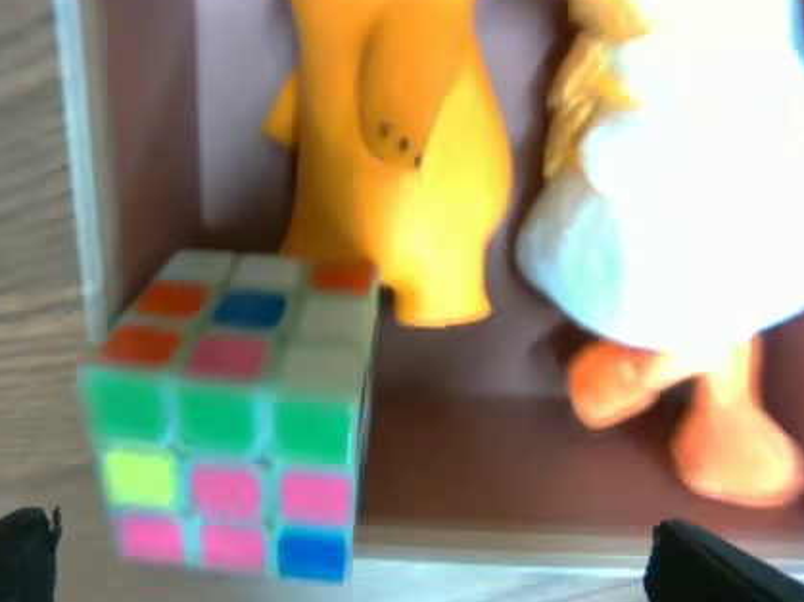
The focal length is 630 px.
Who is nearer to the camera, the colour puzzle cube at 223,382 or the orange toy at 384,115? Going with the colour puzzle cube.
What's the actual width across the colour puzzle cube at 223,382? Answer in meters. It measures about 0.06 m.
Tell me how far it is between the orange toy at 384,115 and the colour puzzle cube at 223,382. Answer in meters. Roughly 0.07 m.
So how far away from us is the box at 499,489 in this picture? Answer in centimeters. The box at 499,489 sits about 19 cm away.
